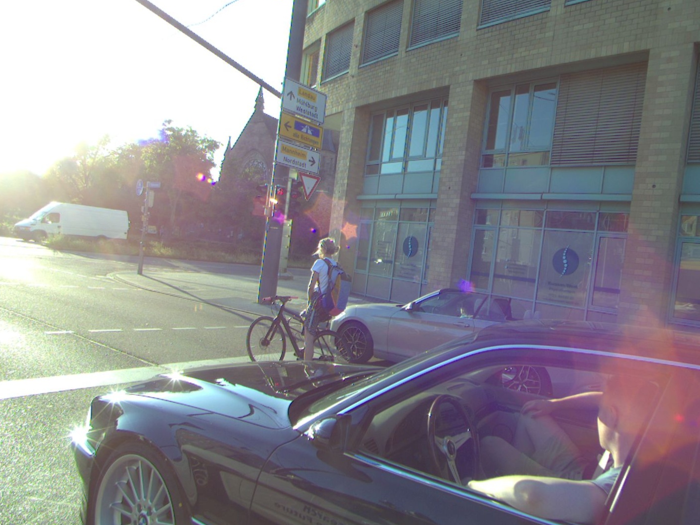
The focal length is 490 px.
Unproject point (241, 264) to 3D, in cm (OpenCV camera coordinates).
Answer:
(-783, 13, 3622)

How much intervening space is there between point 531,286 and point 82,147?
281 ft

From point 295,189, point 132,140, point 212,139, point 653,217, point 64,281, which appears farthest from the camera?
point 212,139

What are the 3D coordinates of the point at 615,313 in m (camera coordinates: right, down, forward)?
(6.56, 1.20, 11.57)

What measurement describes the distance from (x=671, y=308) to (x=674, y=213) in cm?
214

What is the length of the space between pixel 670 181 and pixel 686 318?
303 cm

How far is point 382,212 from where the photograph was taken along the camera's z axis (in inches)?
755

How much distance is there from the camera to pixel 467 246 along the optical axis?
14508 mm

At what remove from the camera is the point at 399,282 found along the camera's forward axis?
16830 mm

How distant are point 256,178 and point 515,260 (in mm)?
46134

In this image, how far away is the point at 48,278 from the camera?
14.5 m

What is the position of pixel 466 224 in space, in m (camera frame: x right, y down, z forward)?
(3.52, -1.10, 14.43)

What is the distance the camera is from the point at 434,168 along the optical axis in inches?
627

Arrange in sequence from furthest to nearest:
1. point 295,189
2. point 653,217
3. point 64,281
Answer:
point 295,189
point 64,281
point 653,217

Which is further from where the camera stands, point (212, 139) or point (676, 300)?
point (212, 139)

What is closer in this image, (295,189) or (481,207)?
(481,207)

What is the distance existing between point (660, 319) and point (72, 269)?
1881 centimetres

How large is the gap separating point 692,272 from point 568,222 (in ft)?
15.8

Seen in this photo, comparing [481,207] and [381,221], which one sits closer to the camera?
[481,207]

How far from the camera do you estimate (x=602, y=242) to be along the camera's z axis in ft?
39.1

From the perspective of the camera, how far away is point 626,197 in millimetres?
11304

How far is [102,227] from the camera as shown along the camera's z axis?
3652cm

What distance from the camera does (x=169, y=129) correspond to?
160ft
